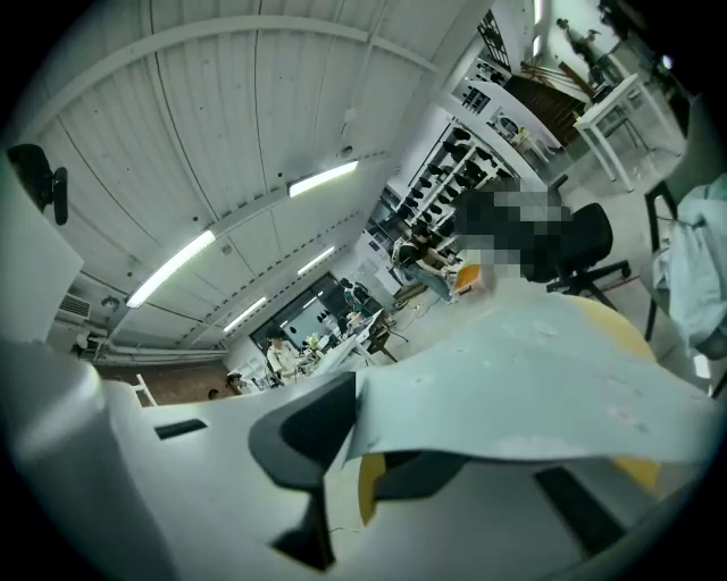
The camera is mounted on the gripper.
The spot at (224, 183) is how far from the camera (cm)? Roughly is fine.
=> 138 centimetres
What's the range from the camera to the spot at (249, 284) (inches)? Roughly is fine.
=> 133 inches
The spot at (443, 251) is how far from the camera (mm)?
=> 3245 millimetres
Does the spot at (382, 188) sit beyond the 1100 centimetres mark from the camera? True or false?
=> false
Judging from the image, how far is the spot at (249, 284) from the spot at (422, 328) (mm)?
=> 3621 millimetres
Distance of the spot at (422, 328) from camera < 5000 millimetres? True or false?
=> true
